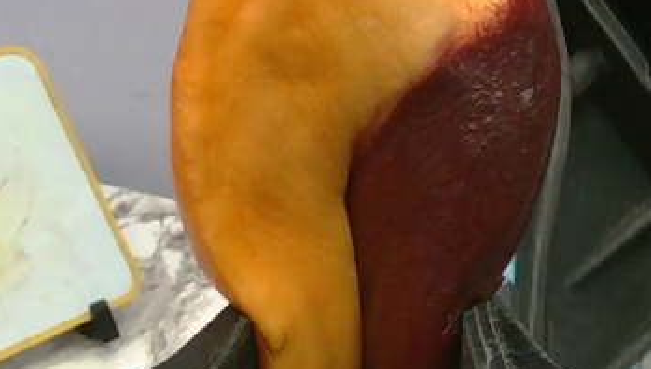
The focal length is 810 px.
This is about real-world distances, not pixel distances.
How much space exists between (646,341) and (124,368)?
483mm

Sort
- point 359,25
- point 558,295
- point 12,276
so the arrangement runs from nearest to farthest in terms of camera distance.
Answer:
point 359,25
point 558,295
point 12,276

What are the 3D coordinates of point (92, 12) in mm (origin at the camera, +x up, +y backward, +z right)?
(159, -778, -213)

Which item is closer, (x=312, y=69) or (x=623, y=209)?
(x=312, y=69)

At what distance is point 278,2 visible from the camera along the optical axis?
115 mm

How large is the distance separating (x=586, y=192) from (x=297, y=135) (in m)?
0.102

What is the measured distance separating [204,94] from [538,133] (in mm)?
49

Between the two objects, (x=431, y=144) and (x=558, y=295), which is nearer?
(x=431, y=144)

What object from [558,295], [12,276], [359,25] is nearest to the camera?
[359,25]

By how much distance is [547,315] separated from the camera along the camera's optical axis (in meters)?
0.177

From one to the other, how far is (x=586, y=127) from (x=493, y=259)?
92mm

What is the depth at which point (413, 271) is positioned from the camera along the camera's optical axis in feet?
0.391

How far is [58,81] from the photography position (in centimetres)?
82.2

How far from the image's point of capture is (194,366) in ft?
0.347

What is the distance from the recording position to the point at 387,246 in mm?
120

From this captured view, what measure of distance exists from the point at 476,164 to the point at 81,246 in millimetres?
539

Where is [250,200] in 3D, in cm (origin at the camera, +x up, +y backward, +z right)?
(-0.2, -11.9, -1.0)

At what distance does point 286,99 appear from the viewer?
11.6 cm

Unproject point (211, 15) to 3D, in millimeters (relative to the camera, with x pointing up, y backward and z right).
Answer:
(24, -118, -16)

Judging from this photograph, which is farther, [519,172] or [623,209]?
[623,209]

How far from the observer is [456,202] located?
0.117 metres

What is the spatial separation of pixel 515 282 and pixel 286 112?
0.088m

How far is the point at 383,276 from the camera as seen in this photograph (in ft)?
0.395
